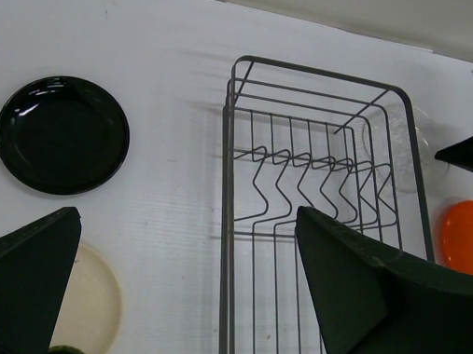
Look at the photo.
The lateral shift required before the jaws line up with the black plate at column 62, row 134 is 15.9 cm to the left.
